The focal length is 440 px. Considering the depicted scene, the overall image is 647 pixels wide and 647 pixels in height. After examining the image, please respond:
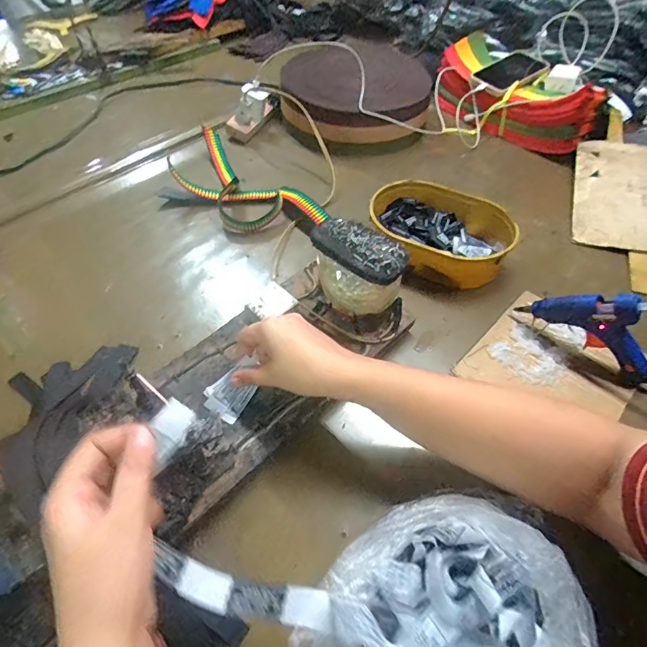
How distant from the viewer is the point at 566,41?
798 millimetres

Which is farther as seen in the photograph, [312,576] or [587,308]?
[587,308]

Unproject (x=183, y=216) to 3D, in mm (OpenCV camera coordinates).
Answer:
(-207, -157, 652)

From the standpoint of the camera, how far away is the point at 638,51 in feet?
2.463

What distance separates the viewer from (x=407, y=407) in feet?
1.169

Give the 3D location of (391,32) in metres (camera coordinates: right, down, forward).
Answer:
(0.153, -0.659, 1.000)

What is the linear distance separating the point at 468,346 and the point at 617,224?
0.324m

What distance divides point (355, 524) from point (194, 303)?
0.324 metres

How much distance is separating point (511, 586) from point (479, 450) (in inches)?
3.72

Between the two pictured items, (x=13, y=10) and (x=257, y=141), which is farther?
(x=13, y=10)

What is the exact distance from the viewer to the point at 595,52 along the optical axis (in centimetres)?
77.7

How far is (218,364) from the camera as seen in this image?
45.9cm

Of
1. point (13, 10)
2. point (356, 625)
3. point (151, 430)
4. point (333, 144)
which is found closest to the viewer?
point (356, 625)

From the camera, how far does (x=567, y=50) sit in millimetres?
805

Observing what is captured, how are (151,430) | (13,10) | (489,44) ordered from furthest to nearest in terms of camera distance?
(13,10)
(489,44)
(151,430)

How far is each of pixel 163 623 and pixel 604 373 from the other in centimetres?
49.0

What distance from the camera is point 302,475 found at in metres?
0.406

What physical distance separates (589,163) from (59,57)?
3.464 feet

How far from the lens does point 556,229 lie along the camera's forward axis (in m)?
0.637

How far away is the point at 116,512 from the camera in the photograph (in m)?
0.240

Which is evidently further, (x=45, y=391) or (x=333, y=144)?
(x=333, y=144)

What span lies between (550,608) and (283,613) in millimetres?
165

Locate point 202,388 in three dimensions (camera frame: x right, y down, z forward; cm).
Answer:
(-12.0, 6.5, 44.0)
